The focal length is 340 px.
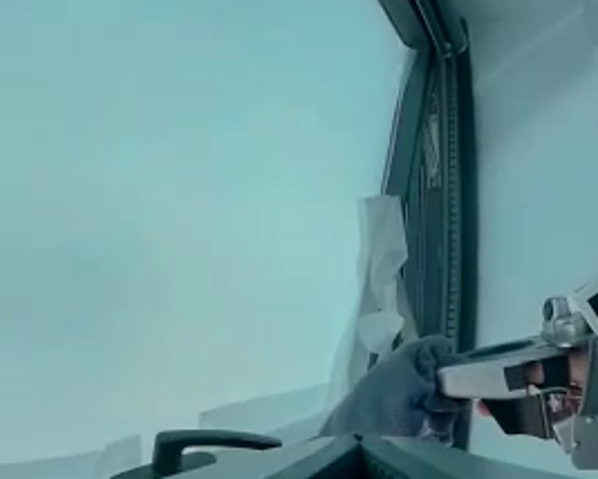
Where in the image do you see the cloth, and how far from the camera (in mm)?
(388,386), 249 mm

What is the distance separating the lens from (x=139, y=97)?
28.4 cm

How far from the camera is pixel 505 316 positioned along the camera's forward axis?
0.503 metres

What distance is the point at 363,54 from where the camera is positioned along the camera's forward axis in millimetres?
552

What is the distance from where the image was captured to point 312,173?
478 millimetres

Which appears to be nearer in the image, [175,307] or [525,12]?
[175,307]

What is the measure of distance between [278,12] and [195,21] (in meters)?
0.132

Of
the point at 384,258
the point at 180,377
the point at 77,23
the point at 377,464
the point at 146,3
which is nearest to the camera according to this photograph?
the point at 377,464

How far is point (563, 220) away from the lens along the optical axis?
0.472 m

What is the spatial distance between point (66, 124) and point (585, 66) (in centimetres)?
80.6

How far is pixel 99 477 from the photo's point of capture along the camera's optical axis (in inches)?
9.96

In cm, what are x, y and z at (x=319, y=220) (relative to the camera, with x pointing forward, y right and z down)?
(49.7, 2.9, -2.8)

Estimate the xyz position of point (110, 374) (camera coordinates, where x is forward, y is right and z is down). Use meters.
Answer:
(0.276, -0.172, 0.117)

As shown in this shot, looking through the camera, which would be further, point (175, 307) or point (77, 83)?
point (175, 307)

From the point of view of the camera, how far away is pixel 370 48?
569 mm

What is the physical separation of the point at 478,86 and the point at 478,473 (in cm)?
74.5

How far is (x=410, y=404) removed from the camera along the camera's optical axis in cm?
24.0

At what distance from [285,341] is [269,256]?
0.412ft
